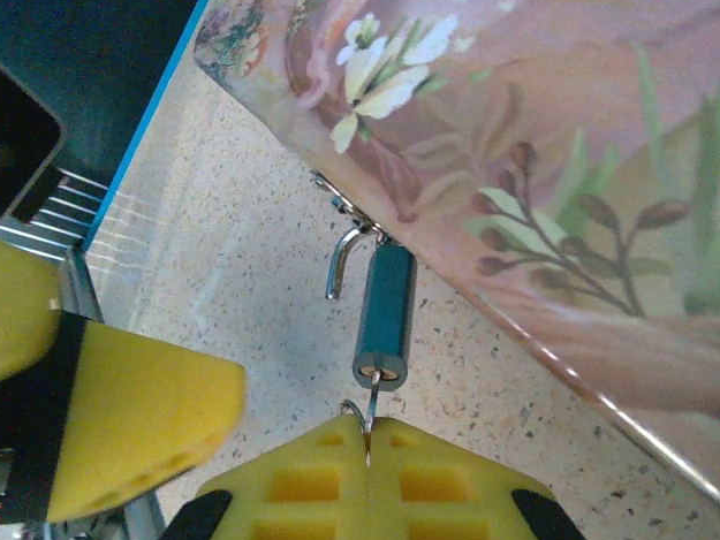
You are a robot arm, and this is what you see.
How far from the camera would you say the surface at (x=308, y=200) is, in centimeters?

about 24.8 centimeters

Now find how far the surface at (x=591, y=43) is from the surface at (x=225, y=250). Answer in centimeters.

about 26.3 centimeters

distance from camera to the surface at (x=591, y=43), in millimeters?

about 62 millimeters

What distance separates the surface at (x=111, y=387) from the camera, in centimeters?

about 13.0 centimeters

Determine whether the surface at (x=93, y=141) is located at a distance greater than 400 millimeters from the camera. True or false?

true

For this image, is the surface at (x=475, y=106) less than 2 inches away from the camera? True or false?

false

